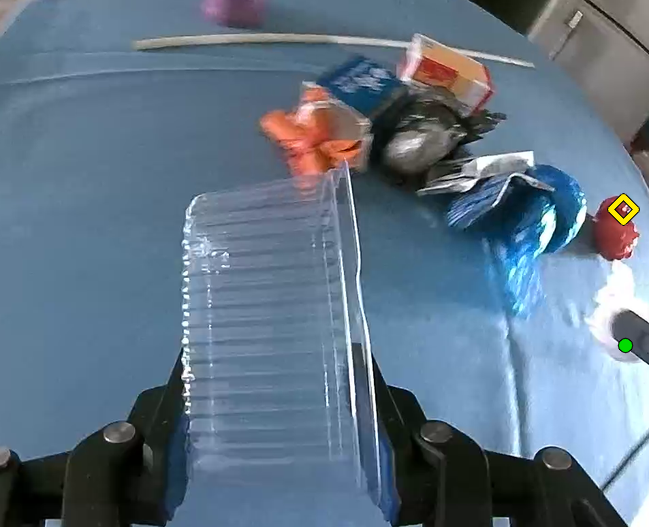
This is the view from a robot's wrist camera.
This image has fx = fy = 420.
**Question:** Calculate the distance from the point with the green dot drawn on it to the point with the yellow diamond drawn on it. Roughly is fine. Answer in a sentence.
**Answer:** That's roughly 5 inches.

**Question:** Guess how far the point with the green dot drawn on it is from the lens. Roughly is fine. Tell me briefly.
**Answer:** Depth: 13 inches.

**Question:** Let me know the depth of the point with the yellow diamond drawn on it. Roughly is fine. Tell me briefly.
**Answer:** 14 inches, roughly.

